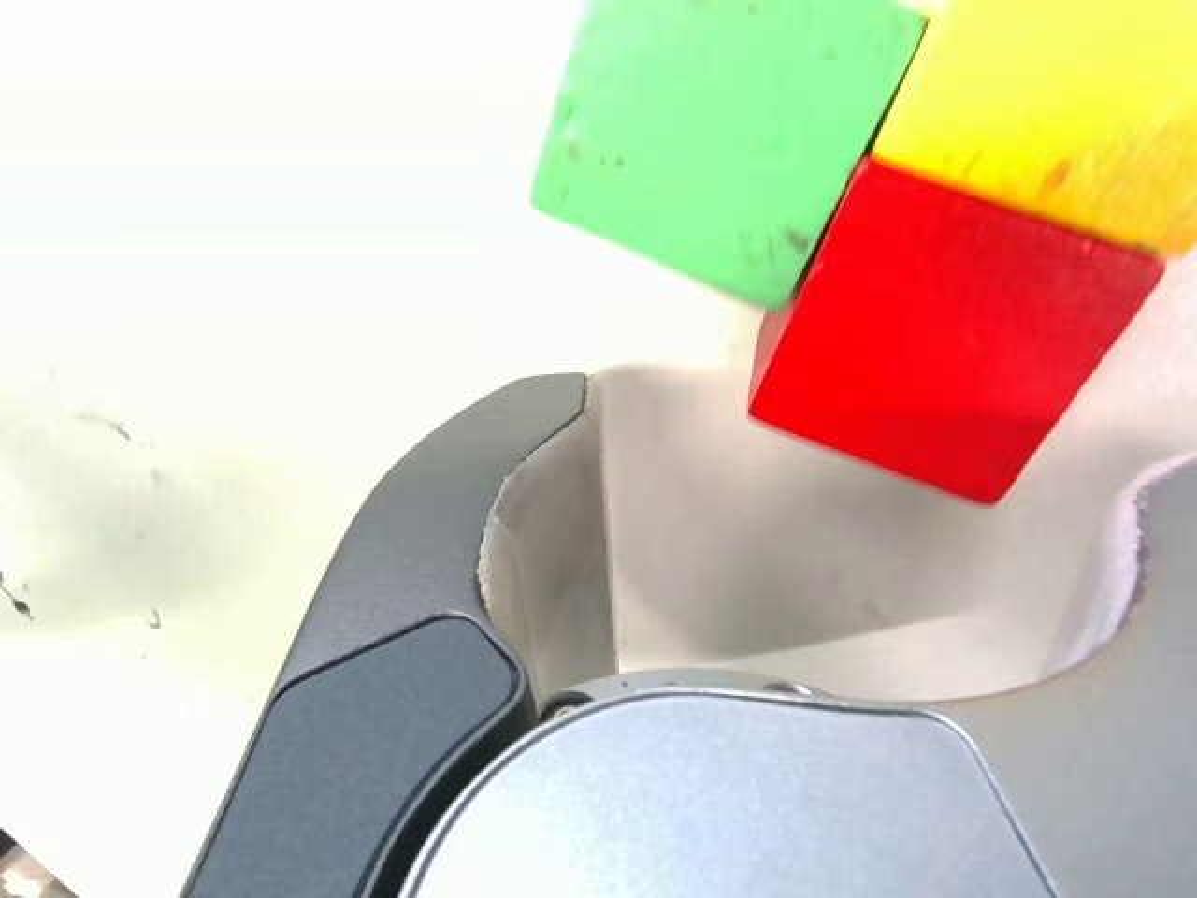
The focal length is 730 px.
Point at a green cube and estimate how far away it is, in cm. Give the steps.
Position in the image: (722, 133)
Endpoints: (573, 43), (854, 166)
Span in pixels = √((854 - 573)² + (166 - 43)²) = 307 px
Physical span ≈ 4.0 cm
Distance from the camera = focal length · physical span / span in pixels = 730 · 4.0 / 307 = 9.5 cm
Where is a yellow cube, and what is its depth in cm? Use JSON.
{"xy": [1067, 103], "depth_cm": 8.5}
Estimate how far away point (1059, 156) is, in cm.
8.7
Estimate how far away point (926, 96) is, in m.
0.088
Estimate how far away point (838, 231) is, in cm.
9.7
